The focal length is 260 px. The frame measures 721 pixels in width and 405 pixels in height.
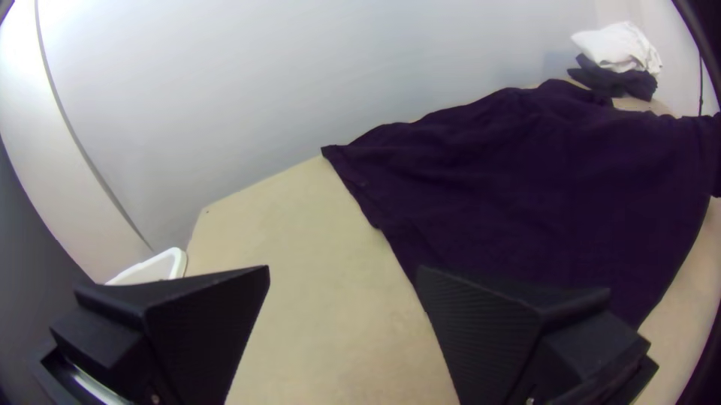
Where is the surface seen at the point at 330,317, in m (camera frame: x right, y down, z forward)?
(-0.011, 0.098, 0.216)

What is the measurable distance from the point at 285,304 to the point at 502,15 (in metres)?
0.804

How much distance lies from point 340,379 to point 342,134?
20.59 inches

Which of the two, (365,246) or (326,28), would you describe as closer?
(365,246)

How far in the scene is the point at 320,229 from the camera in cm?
31.4

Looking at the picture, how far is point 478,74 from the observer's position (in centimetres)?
54.2

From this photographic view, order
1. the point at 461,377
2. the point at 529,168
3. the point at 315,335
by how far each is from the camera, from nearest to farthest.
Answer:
the point at 461,377
the point at 315,335
the point at 529,168

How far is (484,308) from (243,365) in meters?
0.224

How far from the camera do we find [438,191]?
0.280 metres

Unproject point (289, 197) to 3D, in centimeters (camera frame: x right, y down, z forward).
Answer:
(-8.2, -1.6, 39.8)

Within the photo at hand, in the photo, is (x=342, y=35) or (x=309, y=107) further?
(x=309, y=107)

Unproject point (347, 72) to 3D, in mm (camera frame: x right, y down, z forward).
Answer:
(12, -297, 514)

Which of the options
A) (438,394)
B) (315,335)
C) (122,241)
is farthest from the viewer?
(122,241)

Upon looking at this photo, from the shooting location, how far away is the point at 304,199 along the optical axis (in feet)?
1.242

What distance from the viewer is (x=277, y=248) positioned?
0.313 m

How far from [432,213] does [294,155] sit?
1.387 ft

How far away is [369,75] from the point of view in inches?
20.61

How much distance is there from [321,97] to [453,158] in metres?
0.355

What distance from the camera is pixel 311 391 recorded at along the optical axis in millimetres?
165

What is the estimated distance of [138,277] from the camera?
0.392 metres

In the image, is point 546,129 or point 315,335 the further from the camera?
point 546,129

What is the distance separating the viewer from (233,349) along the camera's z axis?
72mm

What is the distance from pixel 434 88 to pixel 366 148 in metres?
0.321
